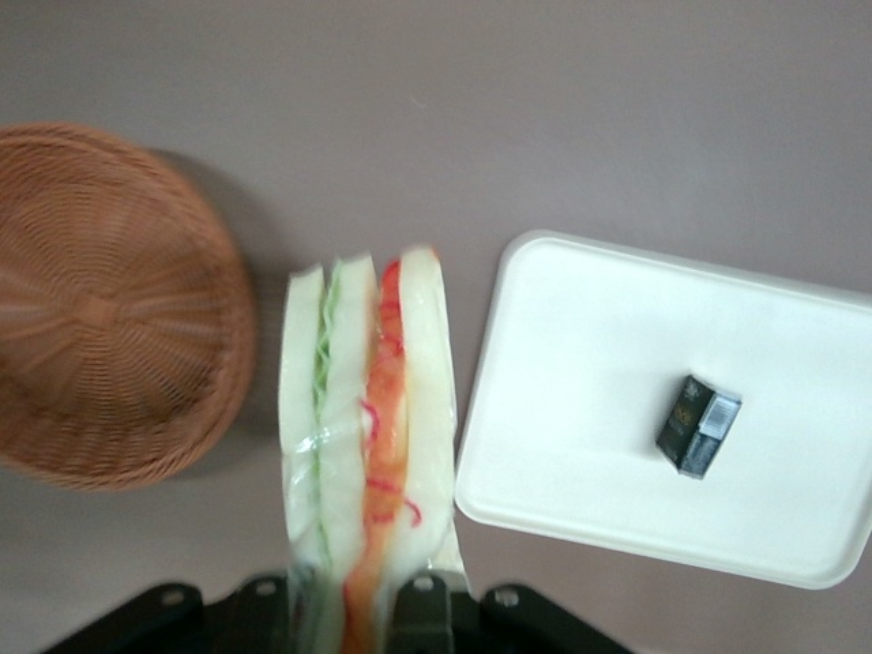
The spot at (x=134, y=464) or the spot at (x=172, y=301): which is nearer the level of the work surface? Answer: the spot at (x=172, y=301)
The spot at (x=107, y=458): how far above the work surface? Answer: 37 mm
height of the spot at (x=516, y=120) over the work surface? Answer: 0 mm
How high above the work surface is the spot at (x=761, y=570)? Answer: 0 mm
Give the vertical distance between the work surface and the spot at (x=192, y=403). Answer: 16 mm
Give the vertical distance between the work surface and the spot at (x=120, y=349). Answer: 15 mm
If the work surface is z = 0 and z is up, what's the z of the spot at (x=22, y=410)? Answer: 26 mm
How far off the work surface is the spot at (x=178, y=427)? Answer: 25 mm
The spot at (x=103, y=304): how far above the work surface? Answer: 16 mm
